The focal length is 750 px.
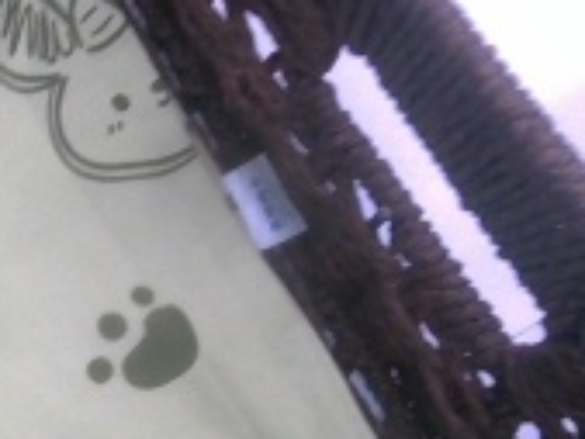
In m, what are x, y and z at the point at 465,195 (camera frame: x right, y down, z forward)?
(0.033, -0.004, 0.155)

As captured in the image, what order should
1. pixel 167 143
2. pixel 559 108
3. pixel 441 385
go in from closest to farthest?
pixel 441 385 → pixel 167 143 → pixel 559 108

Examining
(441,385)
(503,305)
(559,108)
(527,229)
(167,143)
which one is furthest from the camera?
(559,108)

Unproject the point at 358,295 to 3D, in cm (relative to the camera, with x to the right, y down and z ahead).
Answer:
(1.7, 2.1, 20.7)

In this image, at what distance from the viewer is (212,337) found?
193 millimetres

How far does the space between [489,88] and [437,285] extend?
5.4 cm

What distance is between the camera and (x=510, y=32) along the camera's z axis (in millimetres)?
289

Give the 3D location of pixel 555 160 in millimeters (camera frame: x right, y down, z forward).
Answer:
(44, -9, 135)

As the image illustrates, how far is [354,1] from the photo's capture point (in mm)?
157

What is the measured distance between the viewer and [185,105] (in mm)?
250

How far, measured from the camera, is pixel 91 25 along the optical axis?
0.701ft

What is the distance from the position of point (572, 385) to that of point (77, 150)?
0.139m

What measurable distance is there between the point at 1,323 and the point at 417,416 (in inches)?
4.62

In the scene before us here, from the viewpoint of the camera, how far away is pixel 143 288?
7.71 inches

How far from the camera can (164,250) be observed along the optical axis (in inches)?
7.95

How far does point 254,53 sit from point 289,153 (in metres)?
0.027

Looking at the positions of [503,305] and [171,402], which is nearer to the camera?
[171,402]

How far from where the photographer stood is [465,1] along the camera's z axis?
11.44 inches

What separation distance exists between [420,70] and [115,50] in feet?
0.330

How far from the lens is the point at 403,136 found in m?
0.263

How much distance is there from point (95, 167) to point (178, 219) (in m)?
0.028

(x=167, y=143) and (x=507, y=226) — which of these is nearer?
(x=507, y=226)

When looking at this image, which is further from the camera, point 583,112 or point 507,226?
point 583,112
